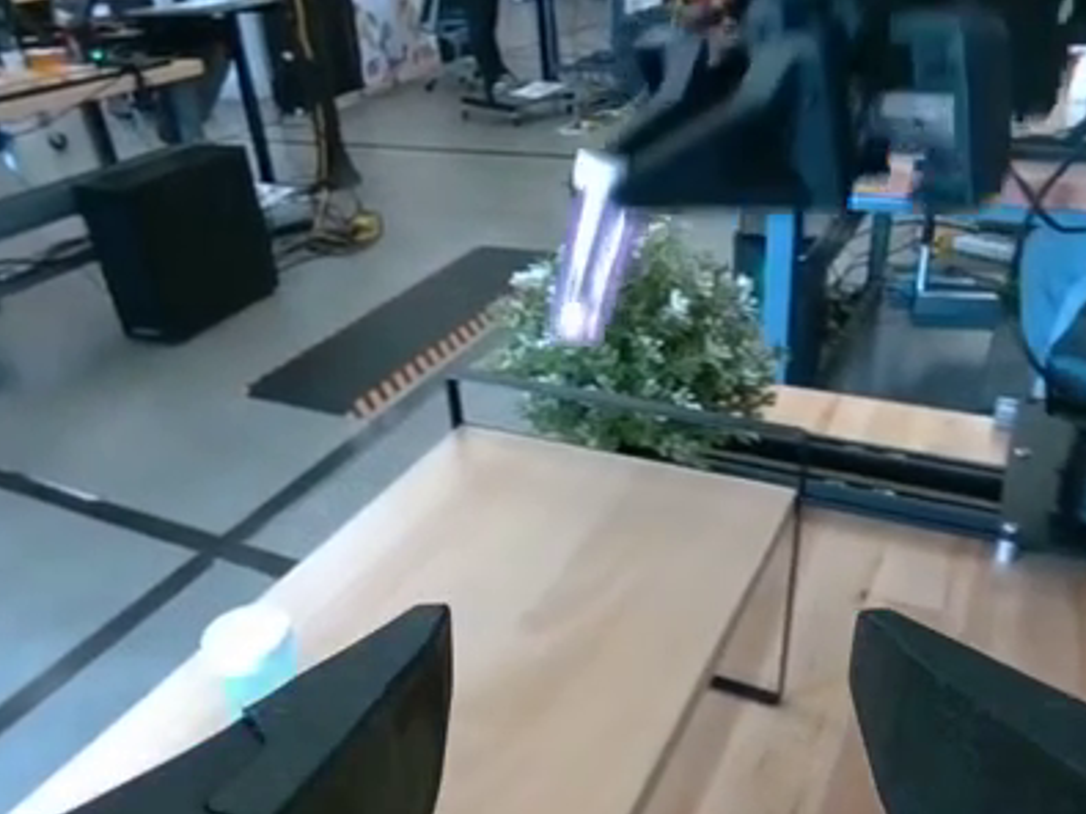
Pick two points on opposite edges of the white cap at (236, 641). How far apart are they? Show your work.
Real size ≈ 2.4 cm
Endpoints: (212, 665), (269, 609)
Size in pixels = √((269 - 212)² + (665 - 609)²) = 80 px
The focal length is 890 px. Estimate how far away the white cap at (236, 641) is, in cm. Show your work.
Depth = focal length · real size / size in pixels = 890 · 2.4 / 80 = 26.7 cm
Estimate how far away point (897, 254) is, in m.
2.689
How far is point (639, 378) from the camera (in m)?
0.557
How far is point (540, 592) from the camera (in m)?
0.387
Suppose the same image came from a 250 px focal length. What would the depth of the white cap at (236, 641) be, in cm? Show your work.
Depth = focal length · real size / size in pixels = 250 · 2.4 / 80 = 7.5 cm
